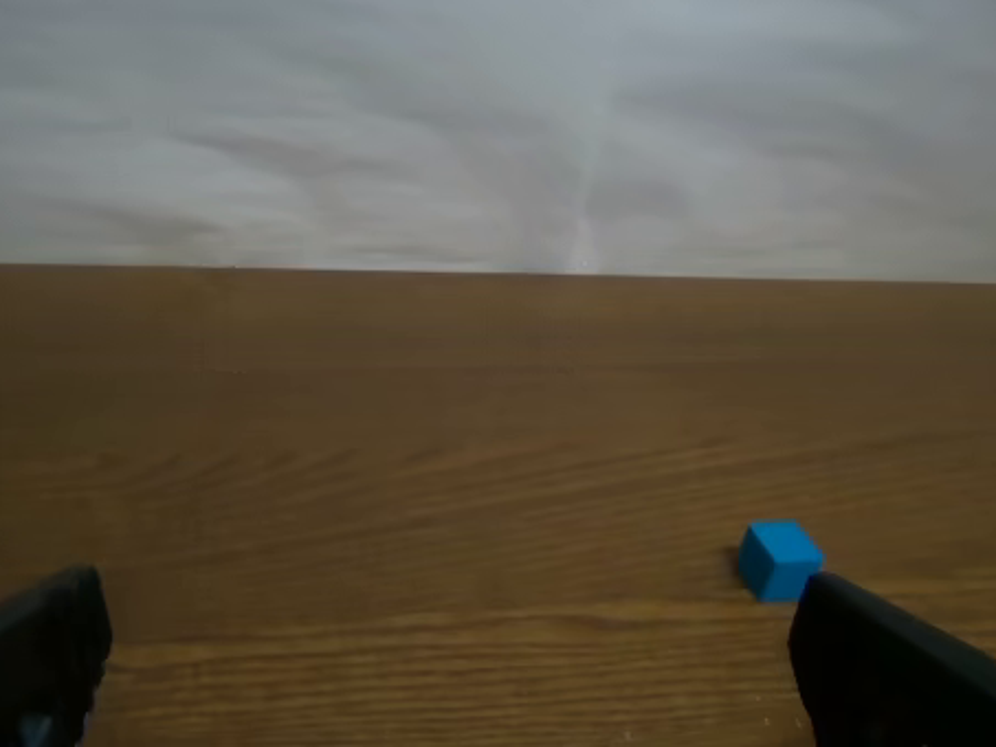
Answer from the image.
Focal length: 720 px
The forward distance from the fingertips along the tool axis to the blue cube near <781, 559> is 19.2 cm.
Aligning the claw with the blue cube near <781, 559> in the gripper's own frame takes 14.6 cm to the right and 15.9 cm down.
